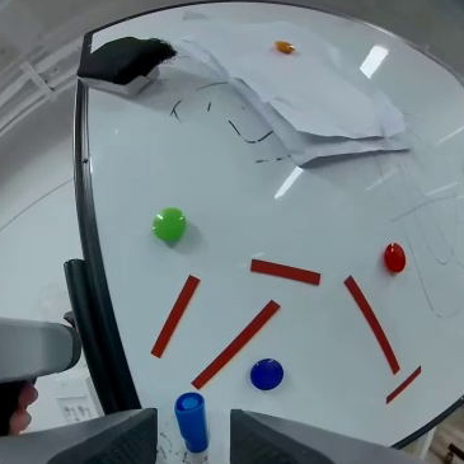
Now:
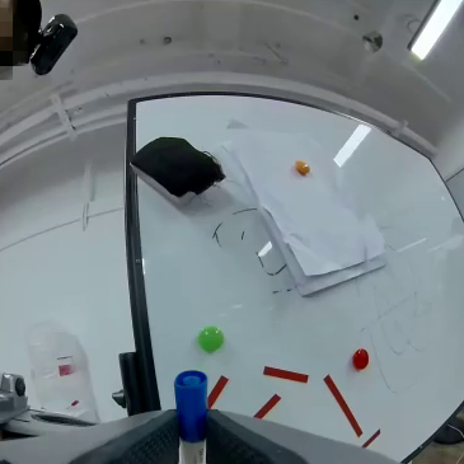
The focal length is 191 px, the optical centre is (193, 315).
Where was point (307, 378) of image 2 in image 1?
[318, 278]
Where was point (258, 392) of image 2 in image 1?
[246, 297]
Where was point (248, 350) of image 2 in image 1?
[226, 237]
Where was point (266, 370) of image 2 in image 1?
[254, 265]
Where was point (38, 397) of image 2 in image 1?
hidden
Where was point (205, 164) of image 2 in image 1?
[150, 46]
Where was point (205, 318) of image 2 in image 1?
[164, 201]
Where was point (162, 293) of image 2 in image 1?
[110, 185]
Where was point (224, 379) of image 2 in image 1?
[194, 280]
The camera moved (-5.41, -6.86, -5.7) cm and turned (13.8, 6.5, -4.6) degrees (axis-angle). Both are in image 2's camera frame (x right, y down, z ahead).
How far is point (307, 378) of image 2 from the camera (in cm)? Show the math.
In image 1: (318, 278)
Lens distortion: too large to triangulate
Estimated depth ≈ 22.3 cm
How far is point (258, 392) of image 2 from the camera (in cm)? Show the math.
In image 1: (246, 297)
Lens distortion: too large to triangulate
Estimated depth ≈ 22.1 cm
